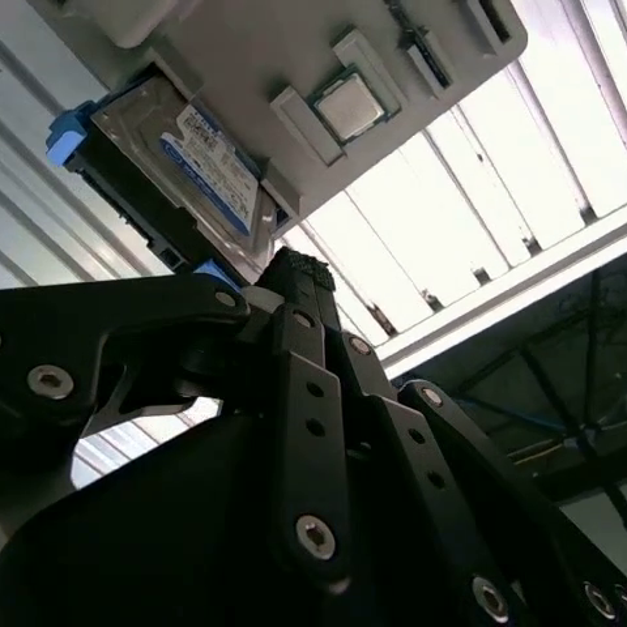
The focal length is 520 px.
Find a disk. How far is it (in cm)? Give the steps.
Location: (191, 154)
Endpoints: (127, 93), (272, 241)
Span in the image = √((272 - 127)² + (241 - 93)²) = 207 px
True span ≈ 9.8 cm
Depth = focal length × true span / span in the image = 520 × 9.8 / 207 = 24.6 cm
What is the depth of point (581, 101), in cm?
31.8
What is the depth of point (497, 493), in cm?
9.6
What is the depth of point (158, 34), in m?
0.30
